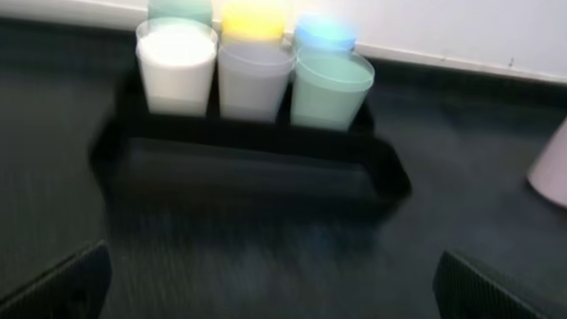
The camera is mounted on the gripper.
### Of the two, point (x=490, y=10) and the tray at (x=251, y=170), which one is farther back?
Point (x=490, y=10).

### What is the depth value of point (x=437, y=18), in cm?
45.7 cm.

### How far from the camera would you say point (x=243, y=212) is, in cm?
28.3 cm.

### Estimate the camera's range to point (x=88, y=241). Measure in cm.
23.6 cm.

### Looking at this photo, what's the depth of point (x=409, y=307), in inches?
10.2 in.

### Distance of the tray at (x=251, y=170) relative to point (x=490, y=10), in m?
0.376 m.

